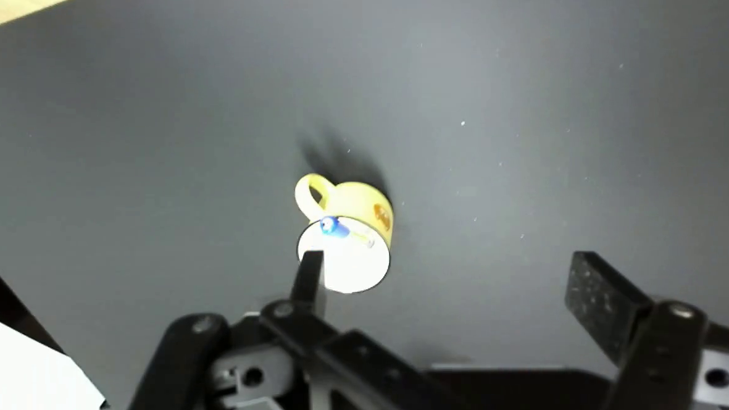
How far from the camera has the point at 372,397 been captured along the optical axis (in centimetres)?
7.9

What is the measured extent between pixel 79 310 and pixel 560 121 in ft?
2.33

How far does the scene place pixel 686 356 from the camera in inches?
3.53

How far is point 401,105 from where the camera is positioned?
1.494 ft

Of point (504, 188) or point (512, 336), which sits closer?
point (504, 188)

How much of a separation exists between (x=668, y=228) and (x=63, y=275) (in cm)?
78.1

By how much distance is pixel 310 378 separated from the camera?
9.6cm

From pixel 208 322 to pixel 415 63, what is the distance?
0.37 metres

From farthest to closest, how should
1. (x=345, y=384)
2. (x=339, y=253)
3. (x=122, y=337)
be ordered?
(x=122, y=337), (x=339, y=253), (x=345, y=384)

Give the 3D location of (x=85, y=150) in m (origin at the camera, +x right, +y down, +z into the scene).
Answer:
(-0.326, -0.064, 0.531)

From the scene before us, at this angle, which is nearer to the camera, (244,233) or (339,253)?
(339,253)

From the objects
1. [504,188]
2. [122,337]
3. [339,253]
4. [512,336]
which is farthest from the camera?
[122,337]

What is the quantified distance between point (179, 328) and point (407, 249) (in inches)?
17.88

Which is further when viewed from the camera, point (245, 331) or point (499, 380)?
point (245, 331)

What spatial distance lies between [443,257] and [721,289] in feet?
1.05

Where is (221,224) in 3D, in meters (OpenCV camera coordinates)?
(-0.177, 0.024, 0.563)

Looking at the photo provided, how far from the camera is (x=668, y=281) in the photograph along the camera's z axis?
52.5cm

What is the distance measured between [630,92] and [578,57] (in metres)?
0.06

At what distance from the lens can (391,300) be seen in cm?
59.5

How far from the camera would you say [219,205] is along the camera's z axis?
54.8cm

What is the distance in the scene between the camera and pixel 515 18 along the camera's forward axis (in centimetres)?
40.2

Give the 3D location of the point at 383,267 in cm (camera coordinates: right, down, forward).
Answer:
(1.9, 6.3, 45.5)

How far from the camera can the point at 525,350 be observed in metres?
0.61
